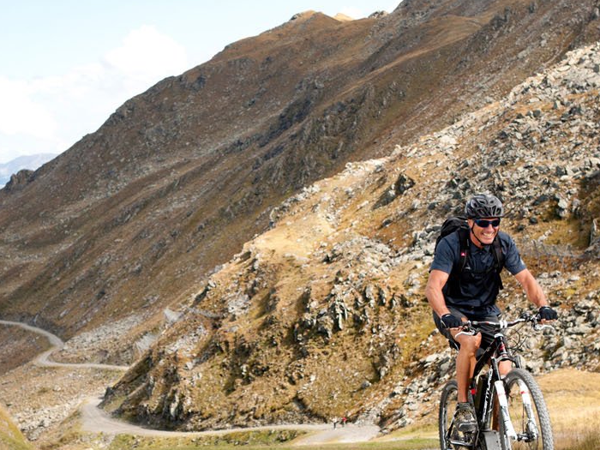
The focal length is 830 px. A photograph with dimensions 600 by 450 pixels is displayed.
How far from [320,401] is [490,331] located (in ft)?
142

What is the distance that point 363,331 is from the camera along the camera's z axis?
55.8 meters

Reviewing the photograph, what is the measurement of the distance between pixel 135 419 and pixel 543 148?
1516 inches

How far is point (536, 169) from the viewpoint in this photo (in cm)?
6227

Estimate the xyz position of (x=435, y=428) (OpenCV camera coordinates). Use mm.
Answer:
(6055, 9172, 37888)

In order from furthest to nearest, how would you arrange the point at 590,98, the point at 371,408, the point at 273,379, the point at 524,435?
the point at 590,98 > the point at 273,379 > the point at 371,408 > the point at 524,435

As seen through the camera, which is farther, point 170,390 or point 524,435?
point 170,390

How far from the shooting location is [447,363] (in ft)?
157

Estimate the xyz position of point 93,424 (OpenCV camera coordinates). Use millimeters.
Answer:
(-16858, 16274, 66432)

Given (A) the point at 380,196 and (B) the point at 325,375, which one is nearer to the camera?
(B) the point at 325,375

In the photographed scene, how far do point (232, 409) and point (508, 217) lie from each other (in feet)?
77.1

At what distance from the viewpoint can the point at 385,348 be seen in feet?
176

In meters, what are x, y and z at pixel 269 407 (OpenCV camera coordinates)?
(-2.05, 12.15, 55.11)

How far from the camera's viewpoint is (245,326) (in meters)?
63.6

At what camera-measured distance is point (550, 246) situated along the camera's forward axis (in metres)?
54.2

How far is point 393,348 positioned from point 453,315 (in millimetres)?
42470

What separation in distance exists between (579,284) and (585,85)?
2987cm

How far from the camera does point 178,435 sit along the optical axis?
57232mm

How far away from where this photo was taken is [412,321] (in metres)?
54.2

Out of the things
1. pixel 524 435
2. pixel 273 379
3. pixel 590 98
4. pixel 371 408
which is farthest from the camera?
pixel 590 98

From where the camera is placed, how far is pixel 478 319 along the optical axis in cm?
1165

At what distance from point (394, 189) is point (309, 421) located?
2794 centimetres

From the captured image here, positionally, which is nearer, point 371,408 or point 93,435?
point 371,408
